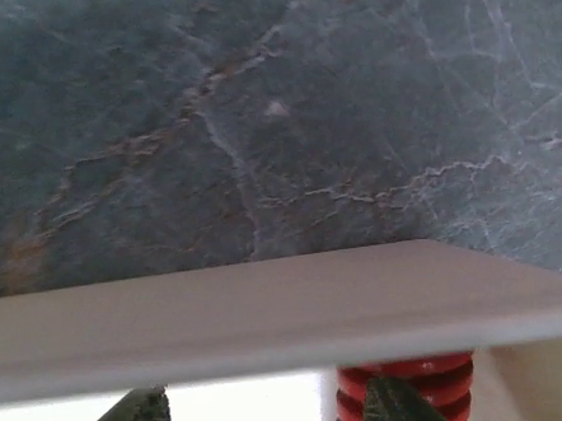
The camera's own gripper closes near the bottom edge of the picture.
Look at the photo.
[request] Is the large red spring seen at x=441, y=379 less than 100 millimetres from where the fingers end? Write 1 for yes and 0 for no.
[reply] 1
